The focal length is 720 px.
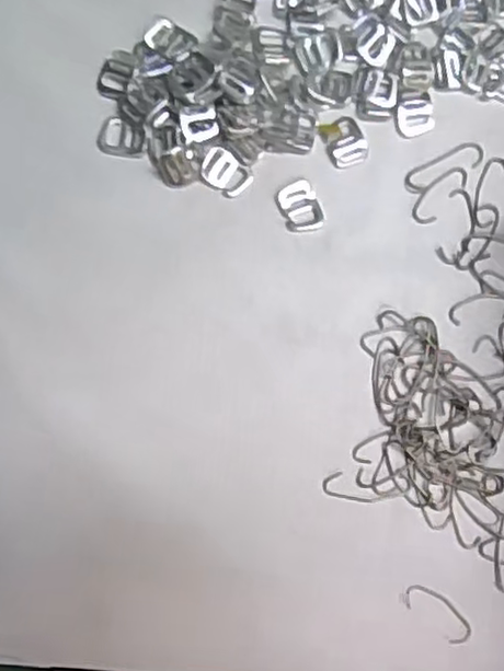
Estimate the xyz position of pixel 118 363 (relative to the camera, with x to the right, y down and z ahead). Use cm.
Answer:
(-6.1, 1.4, 34.0)

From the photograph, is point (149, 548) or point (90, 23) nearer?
point (149, 548)

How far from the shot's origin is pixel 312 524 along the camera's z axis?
336 mm

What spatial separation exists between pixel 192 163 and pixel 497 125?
0.156 m

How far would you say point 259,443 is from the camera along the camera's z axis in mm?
341

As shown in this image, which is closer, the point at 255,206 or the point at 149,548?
the point at 149,548

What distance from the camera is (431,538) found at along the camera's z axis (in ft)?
1.099

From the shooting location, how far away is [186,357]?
1.127 feet

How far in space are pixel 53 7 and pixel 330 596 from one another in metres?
0.317

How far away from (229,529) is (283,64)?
0.231 metres

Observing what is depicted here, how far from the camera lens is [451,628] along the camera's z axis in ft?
1.065

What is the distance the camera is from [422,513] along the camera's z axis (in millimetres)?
337

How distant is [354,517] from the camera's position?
13.27 inches

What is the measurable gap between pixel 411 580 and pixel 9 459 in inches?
7.75

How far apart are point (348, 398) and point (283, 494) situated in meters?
0.056

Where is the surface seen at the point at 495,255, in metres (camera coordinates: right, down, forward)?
(0.123, -0.040, 0.363)

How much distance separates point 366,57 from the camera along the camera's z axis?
0.381 metres

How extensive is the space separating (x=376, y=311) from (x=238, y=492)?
0.364ft

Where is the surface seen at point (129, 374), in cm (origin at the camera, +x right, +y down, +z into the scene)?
(-5.6, 1.9, 33.9)

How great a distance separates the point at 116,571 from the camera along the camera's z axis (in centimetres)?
31.9
